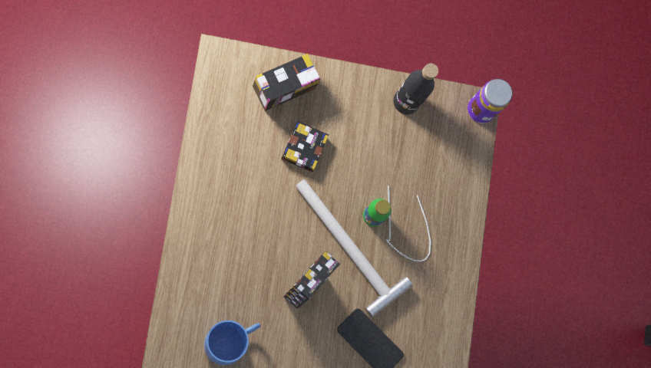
**is the box seen at (285, 82) over 5 centimetres wide
Reply YES or NO.**
YES.

**What's the end-to-end length of the box seen at (285, 82) in cm? Roughly is fine. Don't use digits.**
Thirteen centimetres.

**Would you say the jar is wider than 14 centimetres? Reply YES or NO.**
NO.

